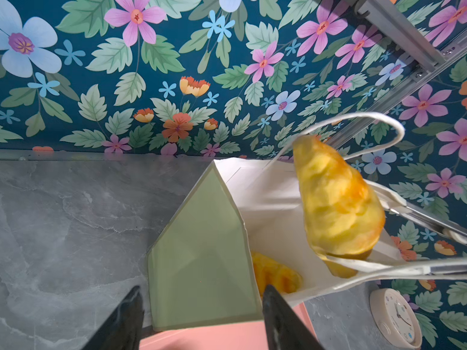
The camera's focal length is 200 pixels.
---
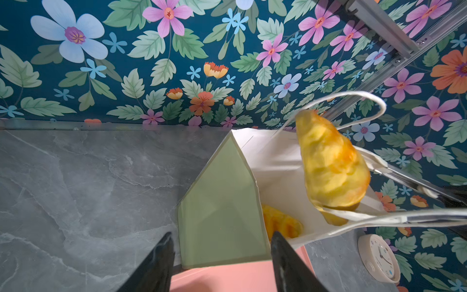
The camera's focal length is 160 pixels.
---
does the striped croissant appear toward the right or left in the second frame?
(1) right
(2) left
1
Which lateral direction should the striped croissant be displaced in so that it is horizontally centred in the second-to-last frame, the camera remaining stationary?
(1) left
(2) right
1
